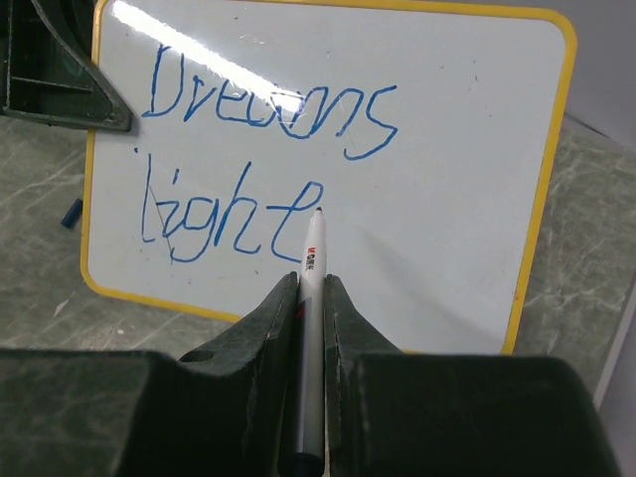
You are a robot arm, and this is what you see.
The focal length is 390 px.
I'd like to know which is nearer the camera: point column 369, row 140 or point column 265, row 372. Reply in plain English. It's point column 265, row 372.
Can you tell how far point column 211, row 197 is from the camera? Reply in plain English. Maybe 25.7 cm.
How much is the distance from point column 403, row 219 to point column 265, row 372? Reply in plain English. Just about 17.1 cm.
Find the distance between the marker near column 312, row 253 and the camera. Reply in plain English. The marker near column 312, row 253 sits about 15.7 cm away.
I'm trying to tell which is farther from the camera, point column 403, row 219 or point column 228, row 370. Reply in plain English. The more distant is point column 403, row 219.
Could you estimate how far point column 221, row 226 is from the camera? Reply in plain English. It's 25.8 cm away.
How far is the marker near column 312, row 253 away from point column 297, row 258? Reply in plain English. Best guess: 9.4 cm.
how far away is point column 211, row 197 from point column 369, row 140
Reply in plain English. They're about 10.9 cm apart.
